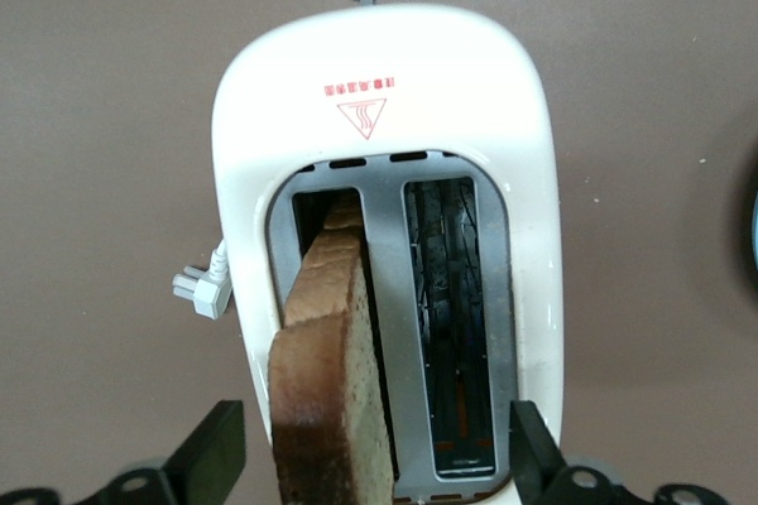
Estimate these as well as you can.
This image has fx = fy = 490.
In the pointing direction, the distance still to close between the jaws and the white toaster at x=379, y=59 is 0.7 cm.
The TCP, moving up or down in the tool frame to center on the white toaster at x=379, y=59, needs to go 11.8 cm up.
